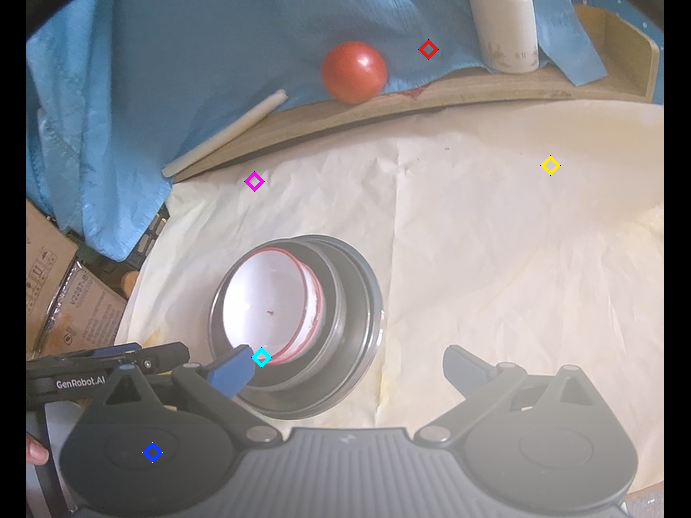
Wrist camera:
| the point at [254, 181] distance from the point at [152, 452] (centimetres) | 41.1 |
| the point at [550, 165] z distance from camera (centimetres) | 23.2 |
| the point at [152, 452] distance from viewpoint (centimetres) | 4.1 |
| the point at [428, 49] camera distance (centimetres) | 25.2 |
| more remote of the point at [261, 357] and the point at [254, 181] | point at [254, 181] |
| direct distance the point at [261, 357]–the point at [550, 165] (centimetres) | 31.4 |
